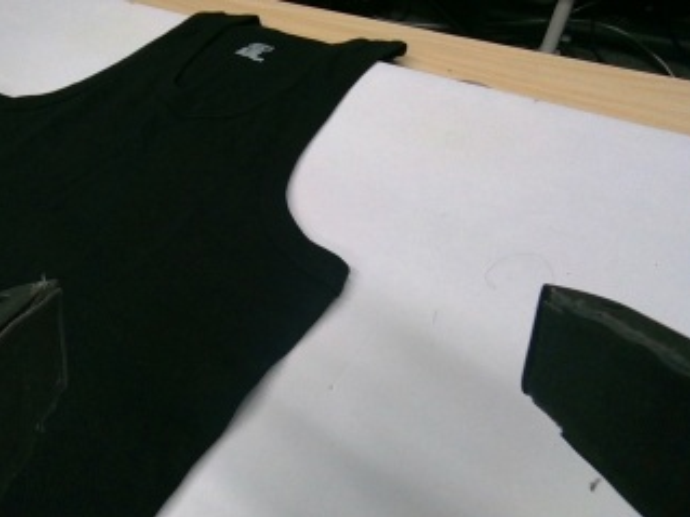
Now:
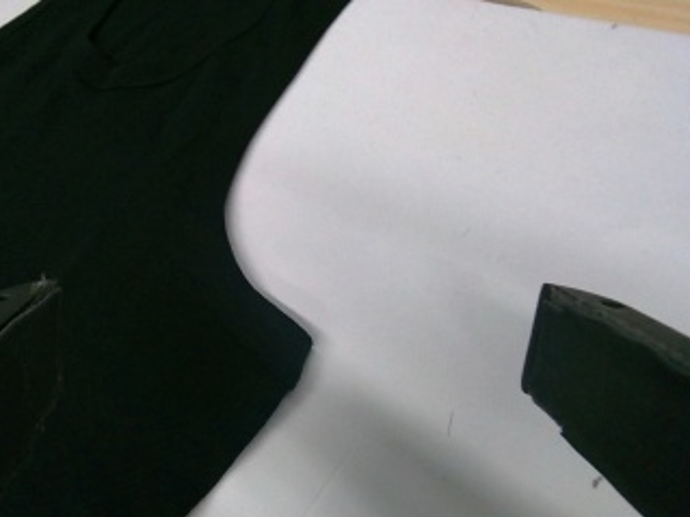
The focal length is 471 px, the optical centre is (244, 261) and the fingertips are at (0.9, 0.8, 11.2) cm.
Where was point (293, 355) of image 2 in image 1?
[336, 275]
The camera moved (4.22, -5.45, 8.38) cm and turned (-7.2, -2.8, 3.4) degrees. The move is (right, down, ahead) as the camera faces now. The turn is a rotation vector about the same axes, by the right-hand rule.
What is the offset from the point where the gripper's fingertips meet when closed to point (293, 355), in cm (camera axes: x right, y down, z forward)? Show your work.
In image 1: (336, 275)
Lens distortion: small
With the camera's turn undone = (336, 275) rotated by (7.2, 2.8, -3.4) degrees = (360, 209)
Parallax in y = 209 − 355 = -146 px
Pixels from centre = 209 − 261 = -52 px
Depth = (focal length × move down − pixels from centre × move ahead) / parallax = (471 × (-5.45) − (-52) × 8.38) / (-146) = (-2566.95 − (-435.76)) / (-146) = -2131.19 / (-146) = 14.6 cm
Right of the camera = (x − centre x) × depth / focal length = (293 − 244) × 14.6 / 471 = 1.5 cm
Down from the camera = (y − centre y) × depth / focal length = (355 − 261) × 14.6 / 471 = 2.9 cm
Offset = (right, down, depth) − fingertips = (1.5, 2.9, 14.6) − (0.9, 0.8, 11.2) = (0.6, 2.1, 3.4) cm
Between the fingers? no
